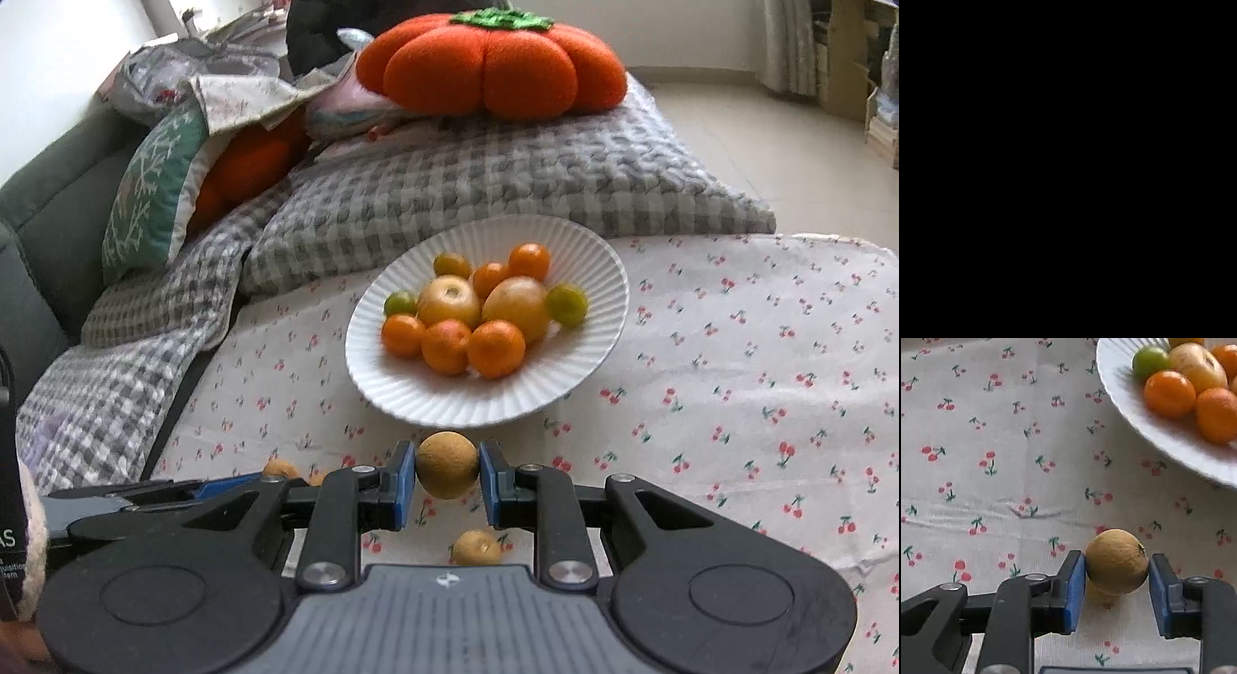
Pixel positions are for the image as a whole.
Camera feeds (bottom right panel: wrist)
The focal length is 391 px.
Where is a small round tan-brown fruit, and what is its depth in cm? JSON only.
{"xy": [1117, 562], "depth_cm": 14.3}
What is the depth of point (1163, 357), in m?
0.267
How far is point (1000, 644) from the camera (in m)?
0.070
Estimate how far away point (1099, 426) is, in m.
0.283
